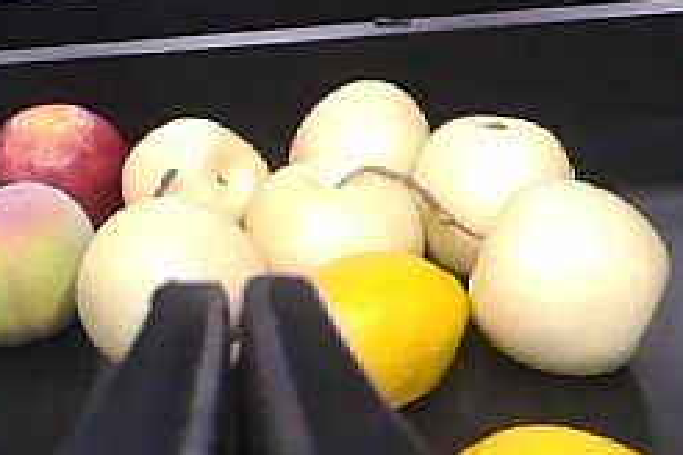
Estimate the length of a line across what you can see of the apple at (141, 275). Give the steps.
Actual size ≈ 8.0 cm
Opposite edges: (75, 300), (247, 237)
Size in the image = √((247 − 75)² + (300 − 237)²) = 183 px
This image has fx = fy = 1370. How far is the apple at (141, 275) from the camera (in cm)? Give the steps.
Distance from the camera = focal length × actual size / size in the image = 1370 × 8.0 / 183 = 59.9 cm
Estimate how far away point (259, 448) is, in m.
0.097
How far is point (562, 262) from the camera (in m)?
0.563
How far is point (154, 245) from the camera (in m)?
0.593
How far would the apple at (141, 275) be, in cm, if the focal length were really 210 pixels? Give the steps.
Distance from the camera = focal length × actual size / size in the image = 210 × 8.0 / 183 = 9.2 cm
